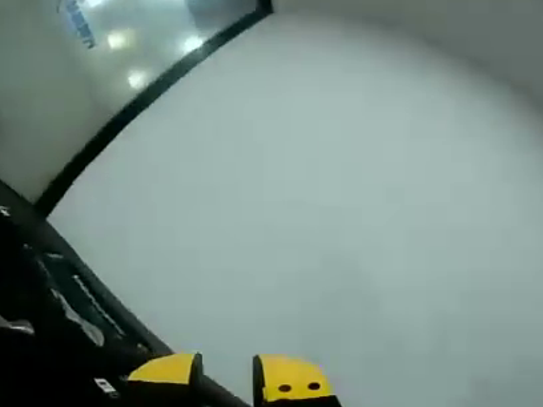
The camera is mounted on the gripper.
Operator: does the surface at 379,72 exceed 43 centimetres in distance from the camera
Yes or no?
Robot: yes
